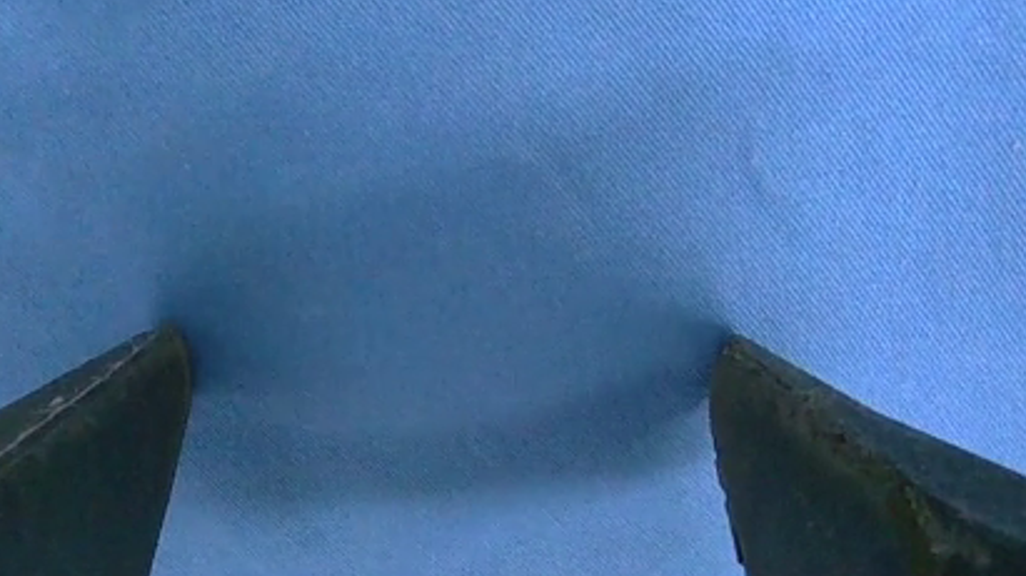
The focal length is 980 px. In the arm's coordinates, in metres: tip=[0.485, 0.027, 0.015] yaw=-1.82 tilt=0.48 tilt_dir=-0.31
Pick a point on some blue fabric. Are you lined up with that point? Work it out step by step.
Blue fabric: pixel (463, 18)
Going straight down, the gripper lands at: (442, 350)
Gap right in the image ≈ 0.004 m
Gap up in the image ≈ 0.050 m
Image right, in the arm's axes = (cos(yaw), sin(yaw)) = (cos(-1.82), sin(-1.82)) = (-0.247, -0.969)
Image up, in the arm's axes = (-sin(yaw), cos(yaw)) = (0.969, -0.247)
Move = gap right * image right + gap up * image up = 0.004 * (-0.247, -0.969) + 0.050 * (0.969, -0.247) = (0.047, -0.016) m
New position = tip + move = (0.485, 0.027) + (0.047, -0.016) = (0.532, 0.011) m
Length of the move = sqrt(0.047^2 + (-0.016)^2) = 0.050 m
Lined up (within 0.02 m)? 0.050 >= 0.02, so no
